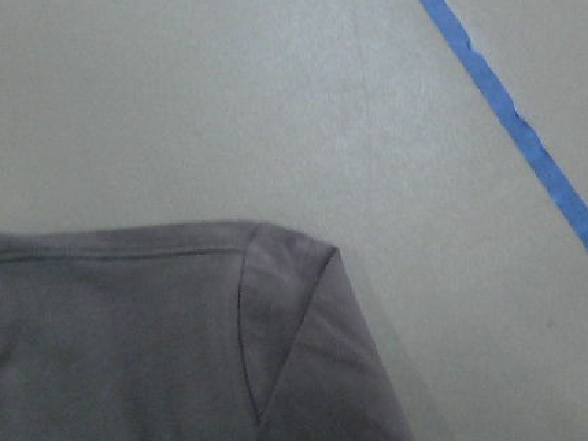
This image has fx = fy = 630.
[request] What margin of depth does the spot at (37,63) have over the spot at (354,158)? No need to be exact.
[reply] 5 centimetres
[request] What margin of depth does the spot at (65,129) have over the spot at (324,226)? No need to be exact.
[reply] 4 centimetres
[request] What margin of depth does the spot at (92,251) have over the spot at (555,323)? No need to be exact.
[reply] 5 centimetres
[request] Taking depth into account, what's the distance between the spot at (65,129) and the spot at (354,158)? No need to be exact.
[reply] 14 centimetres
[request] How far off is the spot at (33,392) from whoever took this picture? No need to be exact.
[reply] 28 centimetres
